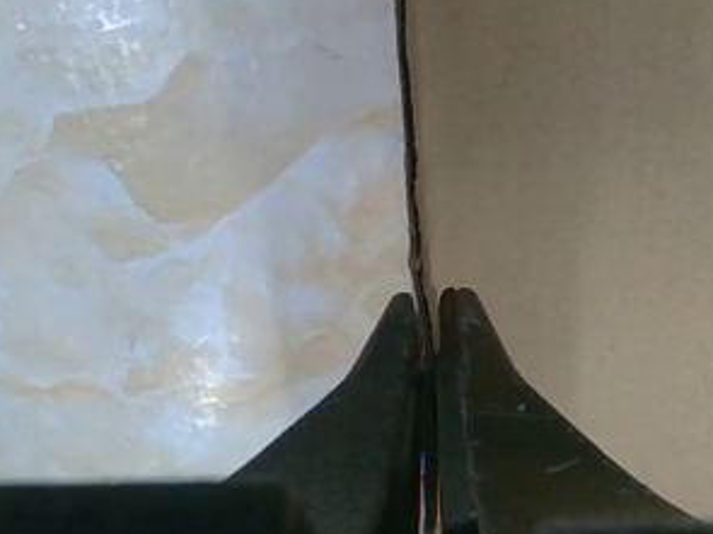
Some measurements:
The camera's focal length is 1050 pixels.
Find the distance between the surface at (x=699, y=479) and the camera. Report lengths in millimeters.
212 mm.
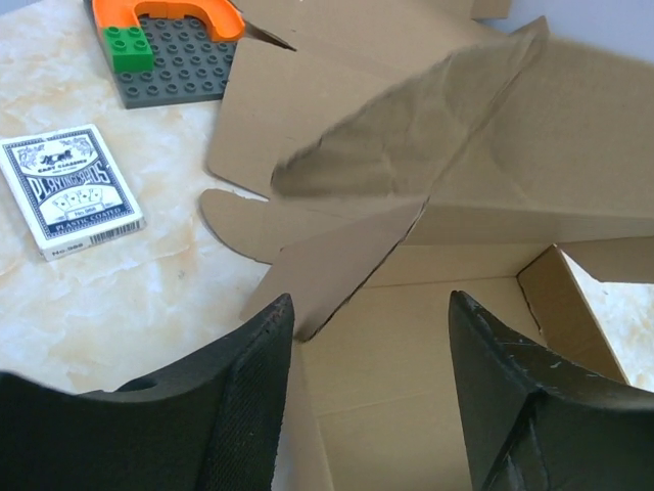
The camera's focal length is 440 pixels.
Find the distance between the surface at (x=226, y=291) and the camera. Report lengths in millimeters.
343 mm.
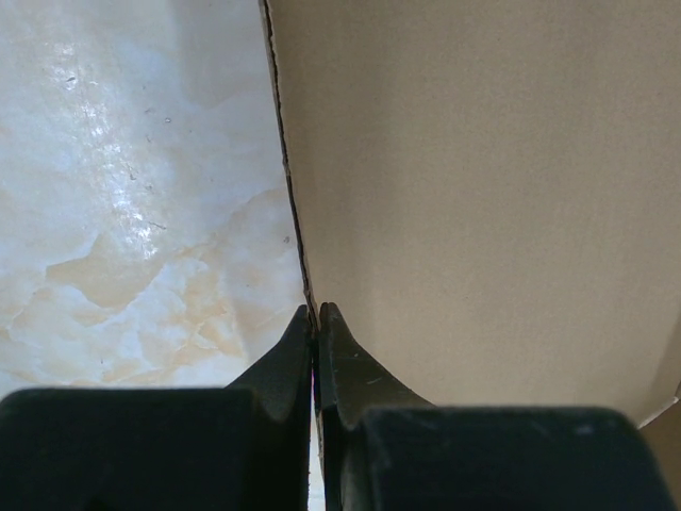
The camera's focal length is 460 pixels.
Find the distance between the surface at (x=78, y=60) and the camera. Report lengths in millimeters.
128 mm.
